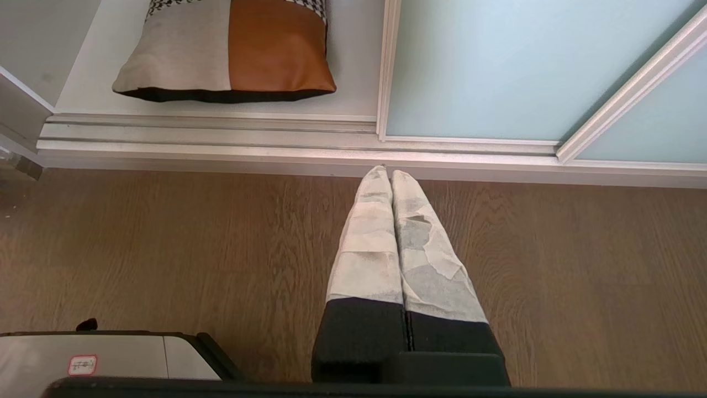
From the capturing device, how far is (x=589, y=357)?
680 mm

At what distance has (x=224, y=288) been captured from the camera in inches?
27.97

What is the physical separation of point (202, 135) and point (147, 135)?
11.9cm

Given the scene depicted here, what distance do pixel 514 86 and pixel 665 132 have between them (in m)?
0.32

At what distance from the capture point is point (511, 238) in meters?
0.75

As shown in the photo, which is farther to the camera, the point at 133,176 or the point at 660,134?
the point at 133,176

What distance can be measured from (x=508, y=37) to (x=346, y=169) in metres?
0.40

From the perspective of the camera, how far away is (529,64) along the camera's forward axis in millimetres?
535

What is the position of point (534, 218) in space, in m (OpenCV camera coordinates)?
(0.387, 0.041, 0.769)

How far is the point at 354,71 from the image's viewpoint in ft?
2.65

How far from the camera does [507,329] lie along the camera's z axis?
69.2 centimetres

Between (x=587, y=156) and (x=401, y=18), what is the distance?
0.51m

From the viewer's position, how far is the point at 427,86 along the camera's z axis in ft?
1.93

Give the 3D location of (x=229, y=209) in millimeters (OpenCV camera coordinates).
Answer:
(-275, 20, 771)

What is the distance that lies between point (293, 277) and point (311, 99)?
383 mm

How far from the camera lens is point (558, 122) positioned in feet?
2.17

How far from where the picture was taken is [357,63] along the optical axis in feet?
2.67

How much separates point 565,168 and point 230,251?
2.367ft

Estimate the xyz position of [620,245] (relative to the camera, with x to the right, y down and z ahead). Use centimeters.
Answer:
(56.5, 9.7, 75.6)
